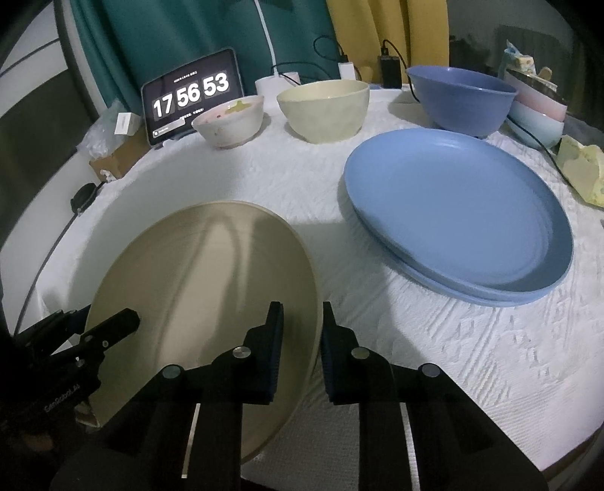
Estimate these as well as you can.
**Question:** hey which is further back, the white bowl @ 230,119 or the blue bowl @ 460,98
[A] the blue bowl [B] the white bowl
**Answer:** B

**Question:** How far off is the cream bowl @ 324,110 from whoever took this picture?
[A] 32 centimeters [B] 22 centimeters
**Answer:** B

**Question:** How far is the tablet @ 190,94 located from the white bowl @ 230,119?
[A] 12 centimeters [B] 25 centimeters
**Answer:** B

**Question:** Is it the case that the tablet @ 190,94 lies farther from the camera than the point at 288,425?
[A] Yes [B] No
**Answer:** A

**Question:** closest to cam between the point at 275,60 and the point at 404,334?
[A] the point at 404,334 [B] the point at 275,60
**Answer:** A

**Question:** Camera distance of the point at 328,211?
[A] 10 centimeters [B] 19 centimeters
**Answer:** B

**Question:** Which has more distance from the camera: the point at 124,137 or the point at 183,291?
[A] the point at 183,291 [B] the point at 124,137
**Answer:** B

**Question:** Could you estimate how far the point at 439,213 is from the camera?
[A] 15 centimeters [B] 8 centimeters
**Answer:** A

